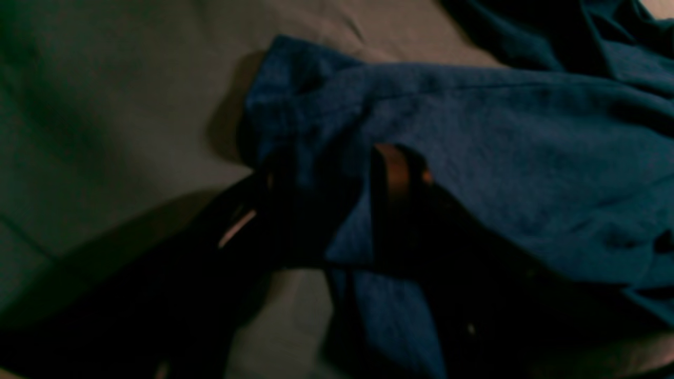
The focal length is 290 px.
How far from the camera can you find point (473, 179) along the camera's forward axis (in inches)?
5.78

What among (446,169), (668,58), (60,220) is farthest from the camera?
(668,58)

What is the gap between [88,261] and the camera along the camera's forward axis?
0.346ft

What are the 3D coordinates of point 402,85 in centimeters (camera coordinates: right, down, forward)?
(2.8, -5.0, 13.3)

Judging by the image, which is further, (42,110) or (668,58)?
(668,58)

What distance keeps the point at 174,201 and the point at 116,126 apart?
0.039 metres

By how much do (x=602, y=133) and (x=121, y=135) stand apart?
250 mm

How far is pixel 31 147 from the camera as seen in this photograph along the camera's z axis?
108 mm

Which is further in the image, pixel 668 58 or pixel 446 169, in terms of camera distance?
pixel 668 58

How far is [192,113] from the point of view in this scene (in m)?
0.122

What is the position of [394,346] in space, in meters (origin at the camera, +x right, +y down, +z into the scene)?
(0.022, 0.064, 0.119)

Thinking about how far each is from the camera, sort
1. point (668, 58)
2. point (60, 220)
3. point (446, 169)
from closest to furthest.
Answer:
point (60, 220) → point (446, 169) → point (668, 58)

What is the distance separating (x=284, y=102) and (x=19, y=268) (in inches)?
4.53

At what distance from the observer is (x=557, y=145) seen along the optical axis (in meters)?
0.159

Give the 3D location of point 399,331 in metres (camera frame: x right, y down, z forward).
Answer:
(0.024, 0.059, 0.121)

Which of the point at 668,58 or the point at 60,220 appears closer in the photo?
the point at 60,220

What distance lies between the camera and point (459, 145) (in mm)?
146

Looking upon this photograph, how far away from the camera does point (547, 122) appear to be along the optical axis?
0.161 metres

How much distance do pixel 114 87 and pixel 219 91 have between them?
41 mm

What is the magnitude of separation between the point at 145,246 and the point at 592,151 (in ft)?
0.762

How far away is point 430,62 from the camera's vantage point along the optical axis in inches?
5.70

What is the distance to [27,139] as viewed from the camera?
0.108 m
